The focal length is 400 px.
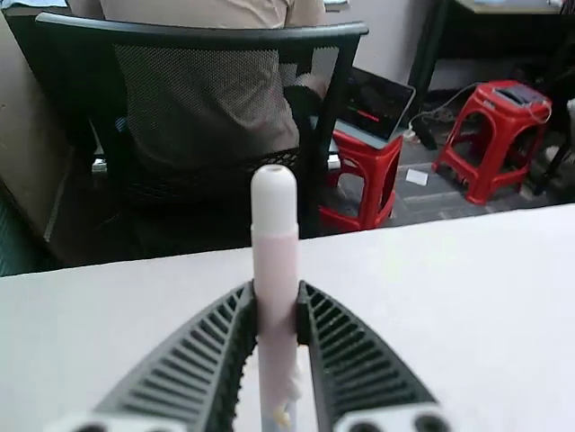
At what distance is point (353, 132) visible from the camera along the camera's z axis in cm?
159.4

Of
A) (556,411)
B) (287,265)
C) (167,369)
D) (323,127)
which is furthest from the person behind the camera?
(323,127)

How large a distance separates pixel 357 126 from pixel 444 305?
3.917ft

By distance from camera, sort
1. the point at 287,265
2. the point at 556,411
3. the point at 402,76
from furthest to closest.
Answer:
the point at 402,76
the point at 556,411
the point at 287,265

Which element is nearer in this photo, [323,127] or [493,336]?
[493,336]

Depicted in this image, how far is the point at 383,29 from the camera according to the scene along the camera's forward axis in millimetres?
2290

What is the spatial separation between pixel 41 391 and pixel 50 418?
3.3 centimetres

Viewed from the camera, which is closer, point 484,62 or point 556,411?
point 556,411

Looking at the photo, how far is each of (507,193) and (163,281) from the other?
7.160 feet

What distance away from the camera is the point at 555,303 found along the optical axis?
0.557 metres

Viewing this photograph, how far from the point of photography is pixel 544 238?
25.73 inches

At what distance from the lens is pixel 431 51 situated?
2.298 m

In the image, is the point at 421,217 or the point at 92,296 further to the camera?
the point at 421,217

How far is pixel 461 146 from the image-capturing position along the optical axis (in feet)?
7.726

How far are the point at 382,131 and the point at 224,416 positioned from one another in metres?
1.569

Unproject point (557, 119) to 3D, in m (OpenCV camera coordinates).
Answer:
(1.527, -0.554, 2.307)

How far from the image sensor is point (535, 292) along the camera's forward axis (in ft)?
1.871

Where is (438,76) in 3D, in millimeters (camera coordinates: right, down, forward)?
(949, -882, 2569)

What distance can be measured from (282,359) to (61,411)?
14.92 inches

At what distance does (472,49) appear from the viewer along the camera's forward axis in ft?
7.768

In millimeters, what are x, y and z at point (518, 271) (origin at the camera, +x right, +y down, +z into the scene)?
(337, 79, 597)

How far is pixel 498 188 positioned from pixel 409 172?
489 mm

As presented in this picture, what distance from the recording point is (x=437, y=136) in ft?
8.389
